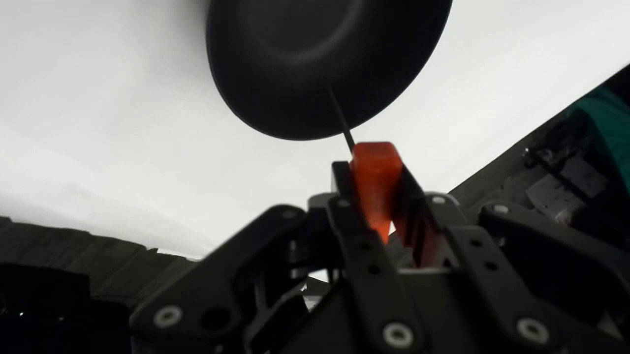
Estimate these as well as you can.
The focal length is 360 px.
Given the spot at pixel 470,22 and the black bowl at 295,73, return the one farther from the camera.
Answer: spot at pixel 470,22
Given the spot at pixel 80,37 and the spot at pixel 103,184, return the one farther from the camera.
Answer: spot at pixel 103,184
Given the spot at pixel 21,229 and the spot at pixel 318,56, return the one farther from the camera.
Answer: spot at pixel 21,229
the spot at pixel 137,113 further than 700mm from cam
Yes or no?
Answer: no
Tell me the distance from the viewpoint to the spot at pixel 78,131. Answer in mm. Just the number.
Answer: 305
